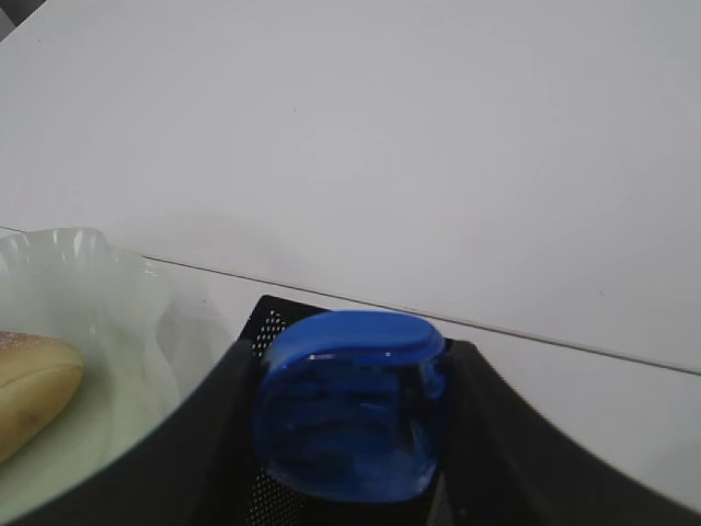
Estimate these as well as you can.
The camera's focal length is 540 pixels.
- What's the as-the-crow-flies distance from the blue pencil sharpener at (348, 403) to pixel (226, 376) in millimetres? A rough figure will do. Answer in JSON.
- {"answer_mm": 24}
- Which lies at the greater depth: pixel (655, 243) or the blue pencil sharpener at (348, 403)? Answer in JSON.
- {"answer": "pixel (655, 243)"}
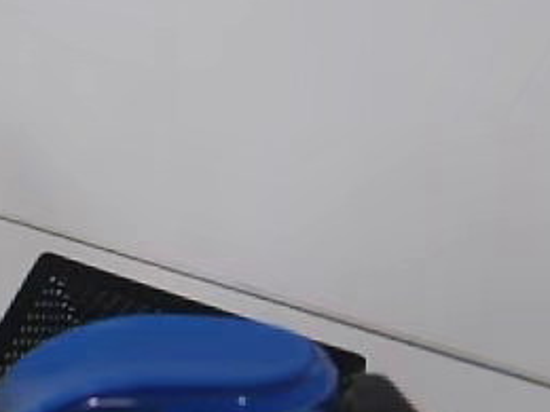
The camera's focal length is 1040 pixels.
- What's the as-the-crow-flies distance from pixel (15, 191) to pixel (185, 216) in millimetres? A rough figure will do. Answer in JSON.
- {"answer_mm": 64}
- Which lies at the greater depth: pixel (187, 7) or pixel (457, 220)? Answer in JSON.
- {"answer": "pixel (187, 7)"}
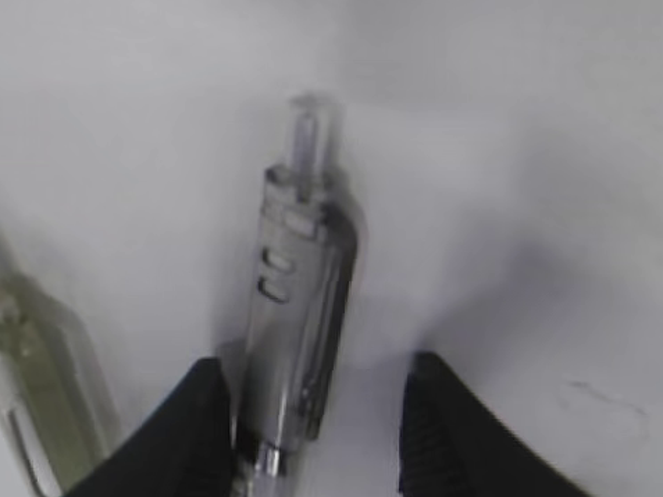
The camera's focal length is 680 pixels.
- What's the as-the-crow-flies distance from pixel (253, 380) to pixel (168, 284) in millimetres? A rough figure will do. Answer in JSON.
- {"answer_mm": 22}
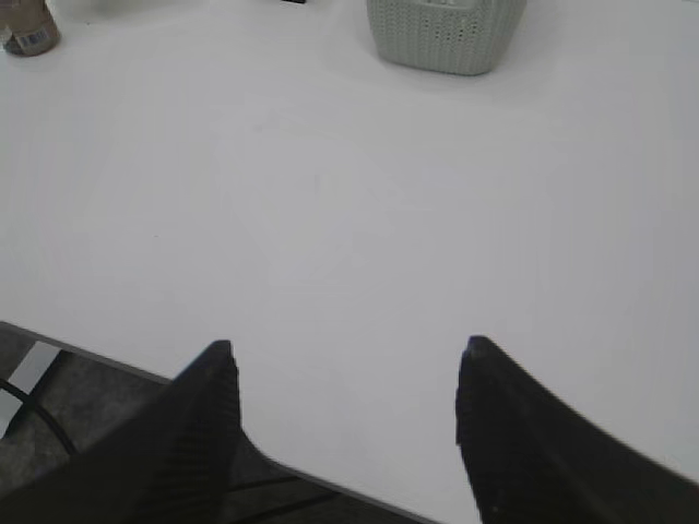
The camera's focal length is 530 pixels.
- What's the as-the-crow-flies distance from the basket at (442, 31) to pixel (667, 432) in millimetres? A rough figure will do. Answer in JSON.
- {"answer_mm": 357}
